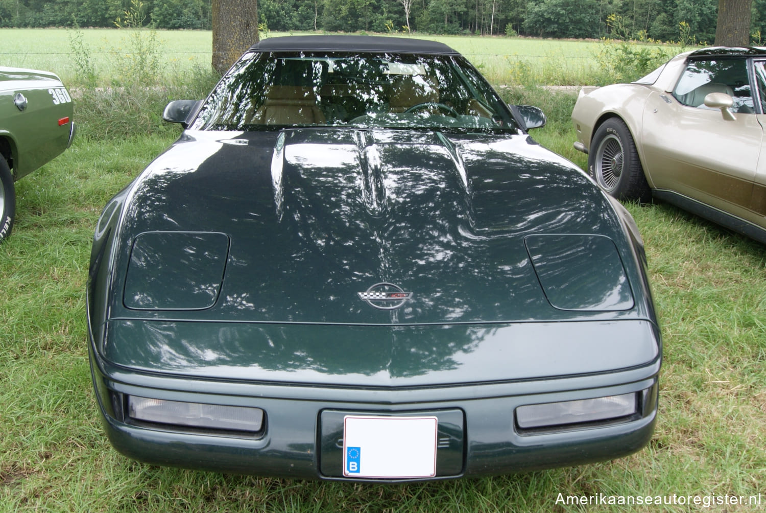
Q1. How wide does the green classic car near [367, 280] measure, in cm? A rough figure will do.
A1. Somewhere near 189cm.

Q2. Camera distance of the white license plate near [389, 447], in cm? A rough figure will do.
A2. I'd say 228cm.

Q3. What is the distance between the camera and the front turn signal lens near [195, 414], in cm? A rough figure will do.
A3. It's roughly 233cm from the lens.

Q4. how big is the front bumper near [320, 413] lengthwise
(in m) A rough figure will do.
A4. Around 1.66m long.

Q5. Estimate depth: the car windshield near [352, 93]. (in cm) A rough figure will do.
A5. Roughly 406cm.

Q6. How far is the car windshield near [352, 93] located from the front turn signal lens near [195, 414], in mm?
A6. Estimated: 2234mm.

